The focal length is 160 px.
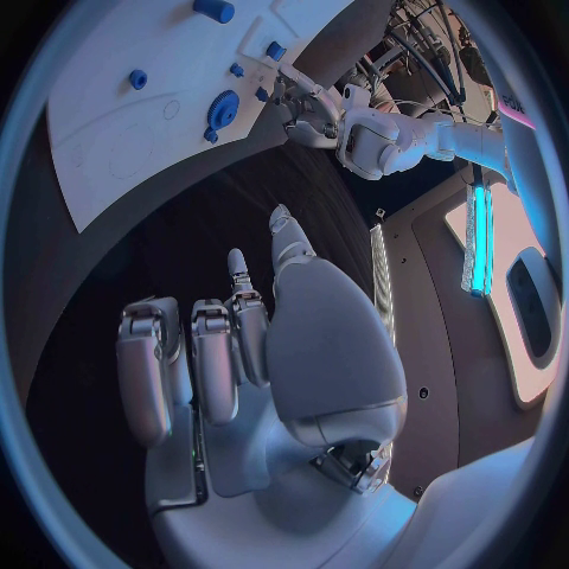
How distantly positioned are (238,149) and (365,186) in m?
2.579

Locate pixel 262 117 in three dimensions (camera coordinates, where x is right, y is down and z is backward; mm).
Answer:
(-48, -367, -351)

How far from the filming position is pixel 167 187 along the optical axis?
24.5cm

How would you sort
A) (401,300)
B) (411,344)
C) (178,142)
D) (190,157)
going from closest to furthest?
1. (178,142)
2. (190,157)
3. (411,344)
4. (401,300)

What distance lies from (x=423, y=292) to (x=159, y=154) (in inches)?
73.77

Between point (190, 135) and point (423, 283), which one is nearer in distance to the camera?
point (190, 135)

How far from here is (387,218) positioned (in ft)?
7.584

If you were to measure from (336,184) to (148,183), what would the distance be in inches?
92.38

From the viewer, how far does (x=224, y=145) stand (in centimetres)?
31.6

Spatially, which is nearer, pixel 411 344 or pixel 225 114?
pixel 225 114

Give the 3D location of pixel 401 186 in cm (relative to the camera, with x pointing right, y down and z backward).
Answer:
(189.9, -122.0, -191.0)

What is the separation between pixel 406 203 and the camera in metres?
1.993

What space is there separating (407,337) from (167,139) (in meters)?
1.705

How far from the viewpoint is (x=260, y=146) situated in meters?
0.501

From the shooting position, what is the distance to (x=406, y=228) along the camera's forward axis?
1.787 metres

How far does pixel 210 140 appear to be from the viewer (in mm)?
224

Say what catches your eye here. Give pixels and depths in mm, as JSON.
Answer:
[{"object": "gear", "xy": [223, 109], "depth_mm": 189}]

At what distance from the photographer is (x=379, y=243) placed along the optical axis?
2145 millimetres
